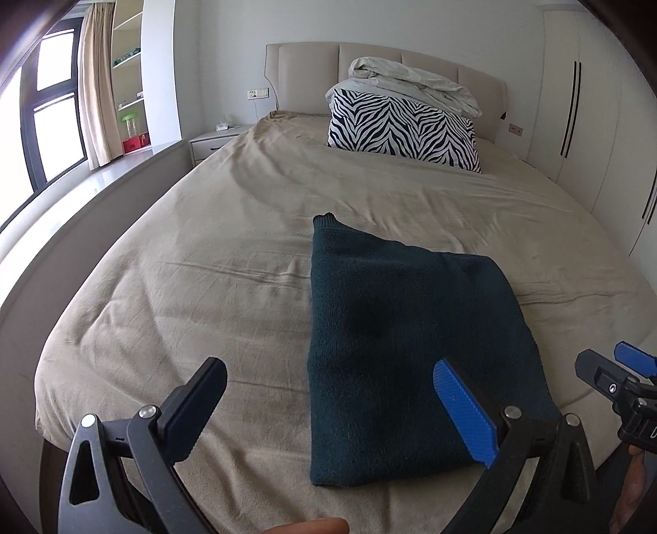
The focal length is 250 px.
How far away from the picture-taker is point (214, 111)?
1892 millimetres

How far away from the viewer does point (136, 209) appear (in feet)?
3.821

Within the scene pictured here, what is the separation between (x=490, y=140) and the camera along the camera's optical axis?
174.5 centimetres

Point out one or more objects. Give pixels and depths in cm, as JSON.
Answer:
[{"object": "dark teal knitted garment", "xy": [394, 337], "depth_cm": 21.6}, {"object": "nightstand", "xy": [214, 142], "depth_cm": 158.4}, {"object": "beige bed", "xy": [185, 288], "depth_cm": 28.8}]

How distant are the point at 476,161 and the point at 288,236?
0.888 m

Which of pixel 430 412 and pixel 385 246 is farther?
pixel 385 246

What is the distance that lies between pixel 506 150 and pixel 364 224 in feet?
8.518

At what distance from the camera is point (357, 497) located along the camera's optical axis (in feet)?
0.449

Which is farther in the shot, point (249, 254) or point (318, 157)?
point (318, 157)

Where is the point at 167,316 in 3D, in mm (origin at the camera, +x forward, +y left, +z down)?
(256, 186, 42)

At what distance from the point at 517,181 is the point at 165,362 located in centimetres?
121.6

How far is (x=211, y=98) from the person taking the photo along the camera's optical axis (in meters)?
1.811

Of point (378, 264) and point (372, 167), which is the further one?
point (372, 167)

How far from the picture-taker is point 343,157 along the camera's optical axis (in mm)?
717

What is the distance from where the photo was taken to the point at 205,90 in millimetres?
1751

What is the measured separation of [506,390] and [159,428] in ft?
0.820

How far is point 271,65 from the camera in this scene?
1.465m

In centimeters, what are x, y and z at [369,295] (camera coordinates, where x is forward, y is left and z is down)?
(24.5, -4.3, 1.5)
